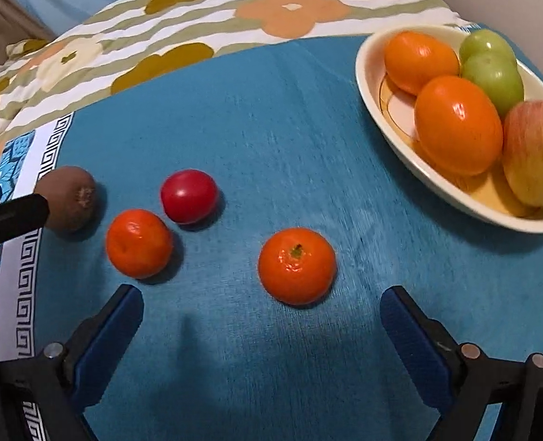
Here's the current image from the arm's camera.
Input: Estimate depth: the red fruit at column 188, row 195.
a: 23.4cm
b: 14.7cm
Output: b
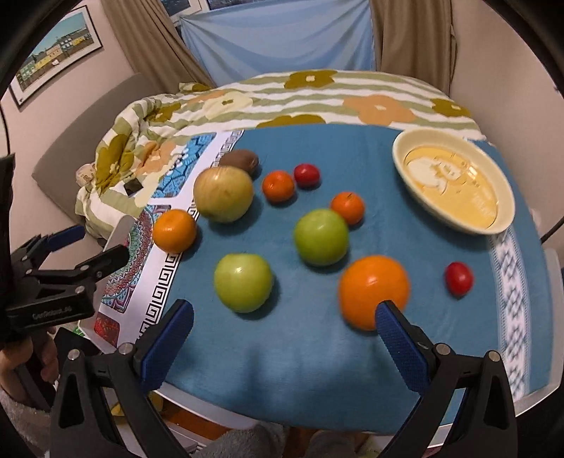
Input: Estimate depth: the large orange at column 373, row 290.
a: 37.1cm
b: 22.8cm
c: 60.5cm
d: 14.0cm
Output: d
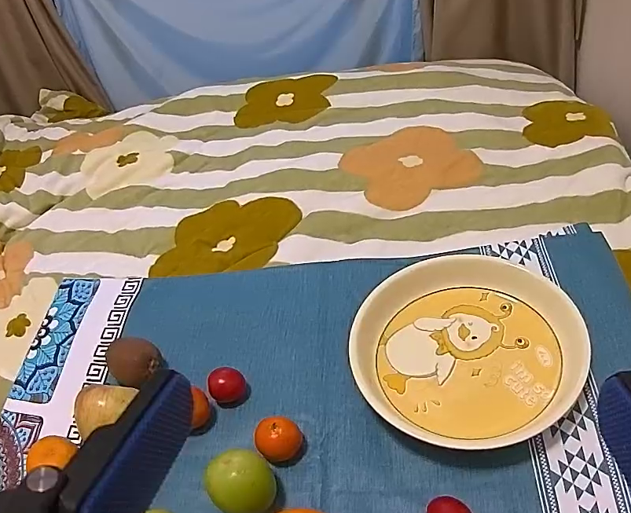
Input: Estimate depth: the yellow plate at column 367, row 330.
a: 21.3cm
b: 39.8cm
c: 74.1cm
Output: b
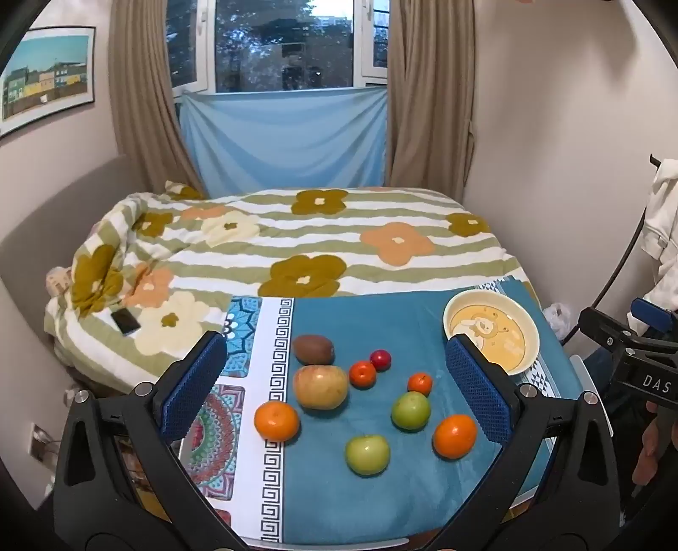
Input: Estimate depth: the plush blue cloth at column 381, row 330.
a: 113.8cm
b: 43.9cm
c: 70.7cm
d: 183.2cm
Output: b
